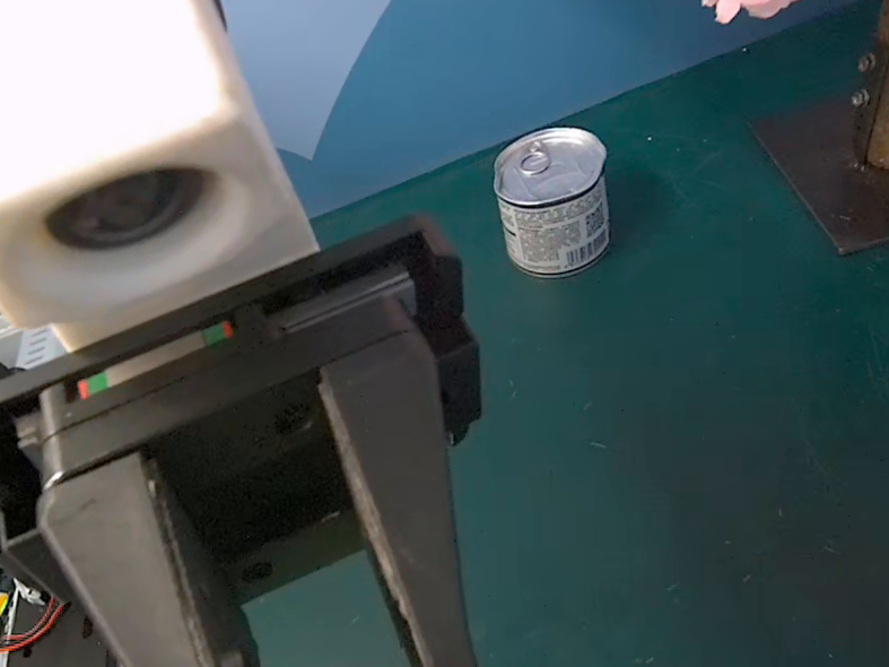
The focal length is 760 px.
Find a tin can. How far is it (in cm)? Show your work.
Position in the image: (551, 167)
Edges: (548, 129), (554, 276)
Size in pixels = sqrt((554 - 548)^2 + (276 - 129)^2) = 147 px
Physical size ≈ 9.7 cm
Distance from the camera = focal length * physical size / size in pixels = 760 * 9.7 / 147 = 50.1 cm
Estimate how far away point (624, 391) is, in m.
0.458
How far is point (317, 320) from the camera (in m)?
0.147
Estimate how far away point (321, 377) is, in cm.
13.8
